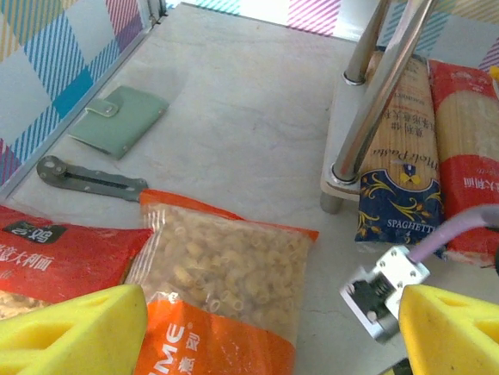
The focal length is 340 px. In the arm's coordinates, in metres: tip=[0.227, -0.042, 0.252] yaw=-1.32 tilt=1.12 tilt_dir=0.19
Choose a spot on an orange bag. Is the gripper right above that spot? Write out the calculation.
Orange bag: at (224, 289)
Where the gripper would land: below the image
Gap right in the image ≈ -0.016 m
Gap up in the image ≈ 0.068 m
Image right, in the arm's axes = (cos(yaw), sin(yaw)) = (cos(-1.32), sin(-1.32)) = (0.248, -0.969)
Image up, in the arm's axes = (-sin(yaw), cos(yaw)) = (0.969, 0.248)
Move = gap right × image right + gap up × image up = -0.016 × (0.248, -0.969) + 0.068 × (0.969, 0.248) = (0.062, 0.032) m
Target = tip + move = (0.227, -0.042) + (0.062, 0.032) = (0.289, -0.010) m
Length of the move = √(0.062² + 0.032²) = 0.070 m
Lined up (within 0.02 m)? 0.070 ≥ 0.02, so no
